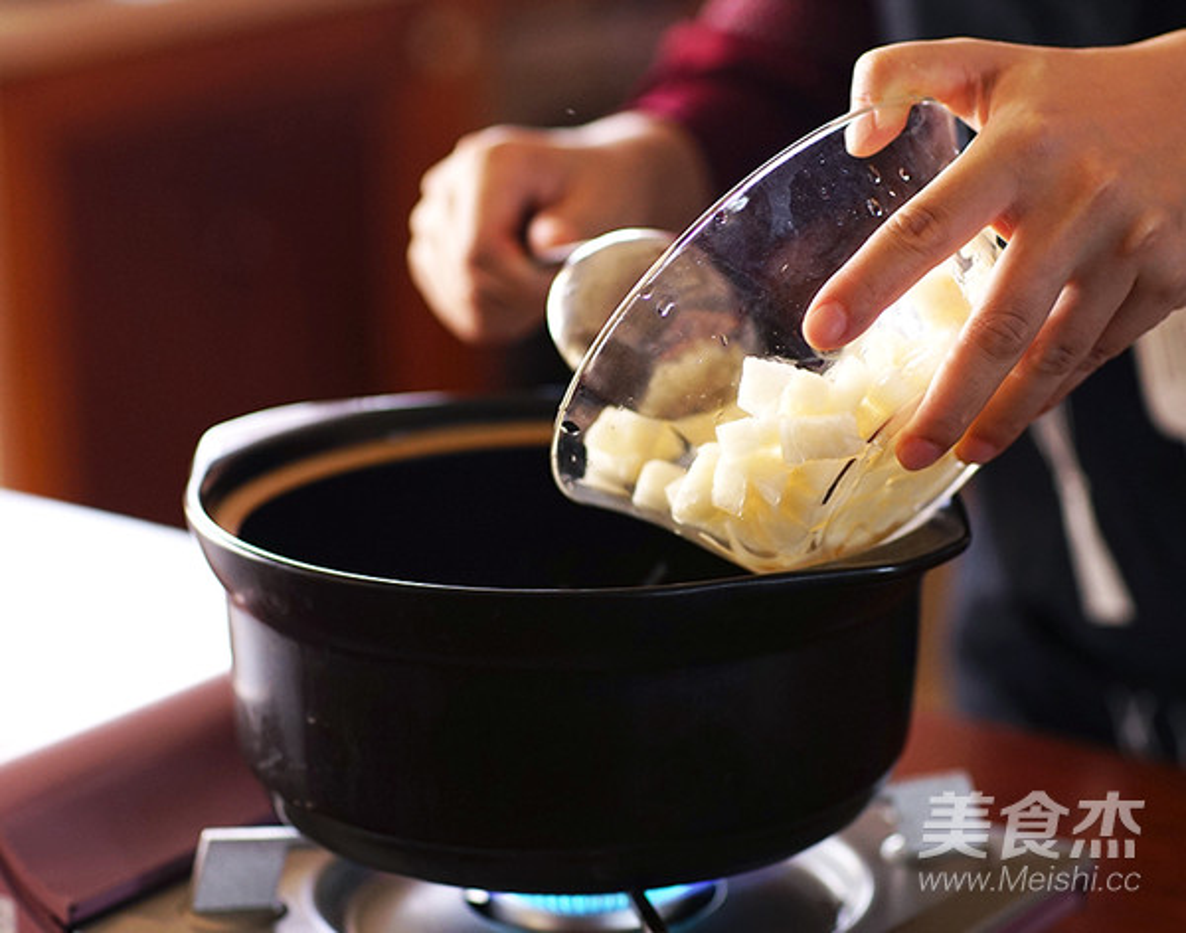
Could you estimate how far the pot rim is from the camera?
35.3 inches
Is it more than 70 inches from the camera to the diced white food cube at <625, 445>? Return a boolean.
false
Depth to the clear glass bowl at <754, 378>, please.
28.1 inches
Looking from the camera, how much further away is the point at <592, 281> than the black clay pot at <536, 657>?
5.1 inches
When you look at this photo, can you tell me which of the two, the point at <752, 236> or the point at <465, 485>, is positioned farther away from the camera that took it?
the point at <465, 485>
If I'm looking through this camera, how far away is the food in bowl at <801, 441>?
27.7 inches
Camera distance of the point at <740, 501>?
28.3 inches
